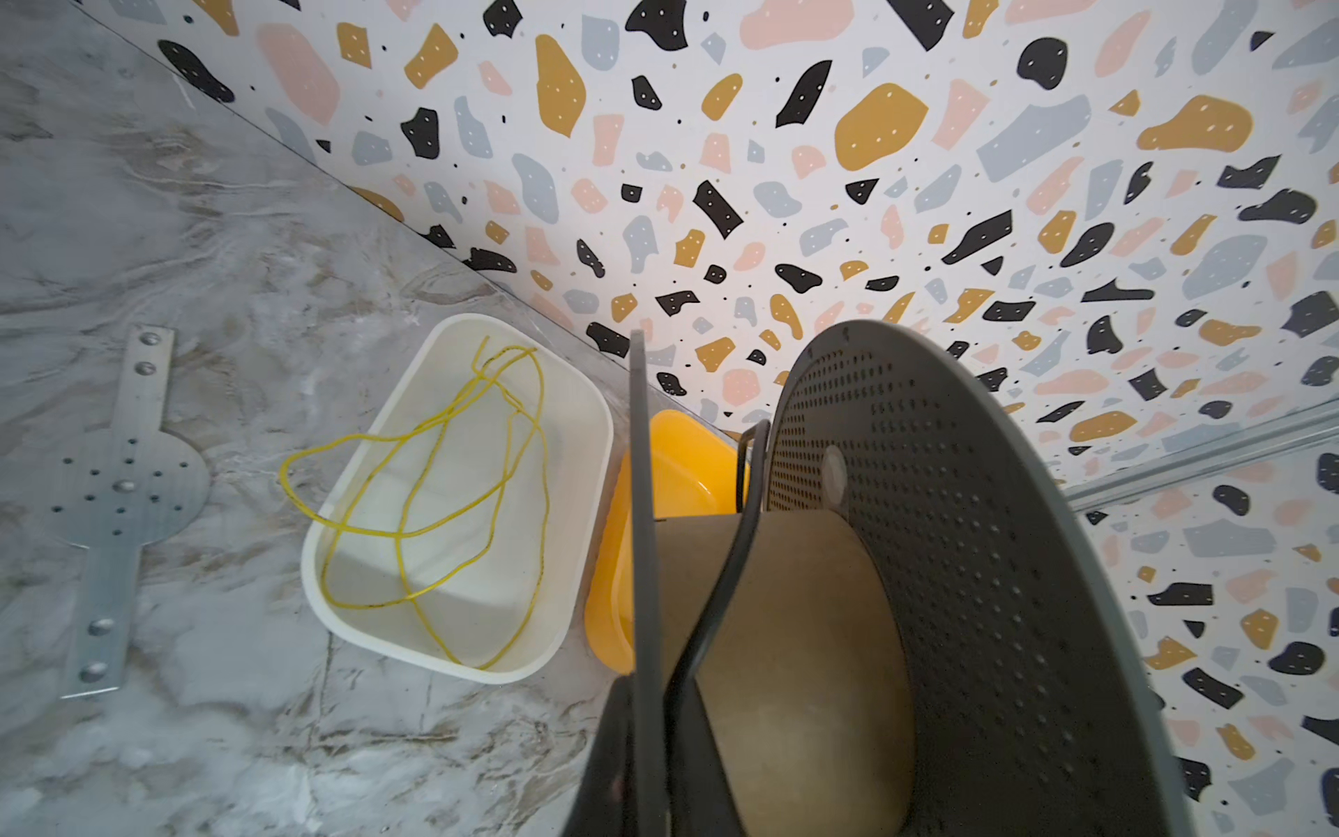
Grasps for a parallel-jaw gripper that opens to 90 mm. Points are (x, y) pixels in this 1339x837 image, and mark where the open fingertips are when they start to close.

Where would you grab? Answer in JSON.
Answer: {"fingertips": [[353, 424], [451, 471]]}

